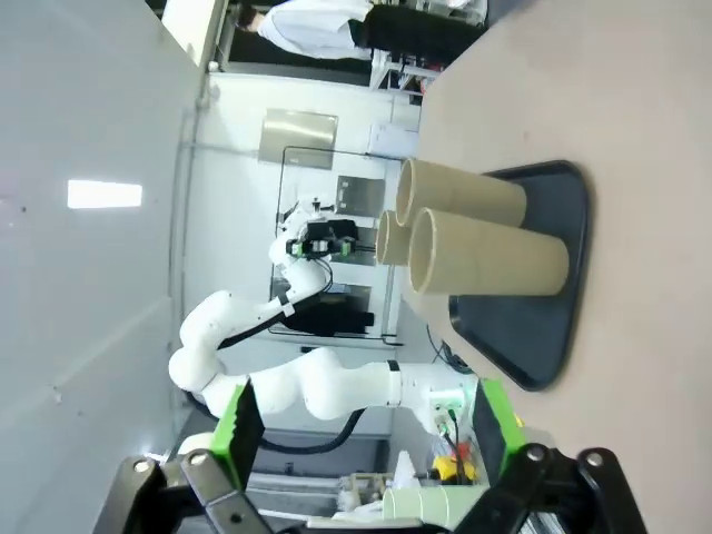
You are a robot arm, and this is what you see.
1. Not the pixel distance, the real one: how far is pixel (49,171) from pixel (386,135)?
approx 3.18 metres
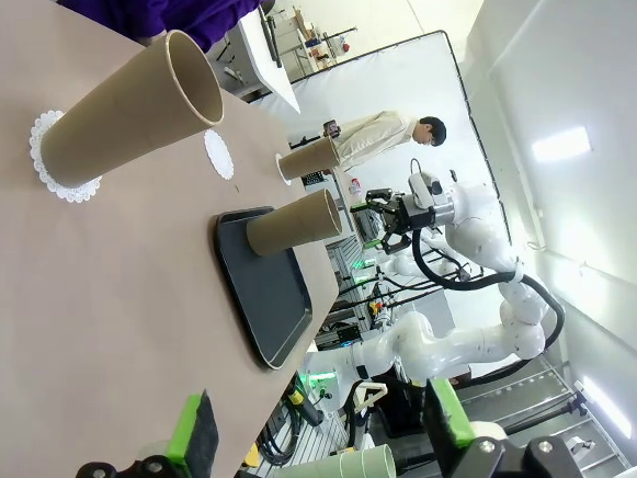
2. Not the pixel distance, the real one: how far is pixel (350,89) from pixel (182,249)?
approx 4.22 metres
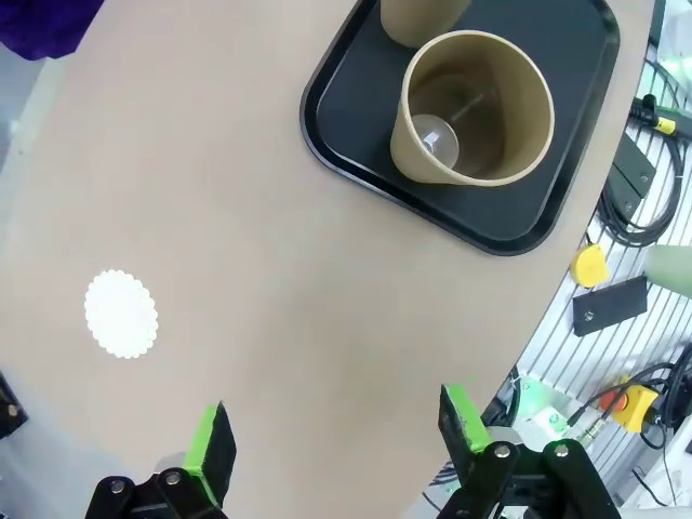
3. Not the pixel distance, the real one: how far is pixel (268,404) from pixel (656,87)?
approx 0.74 metres
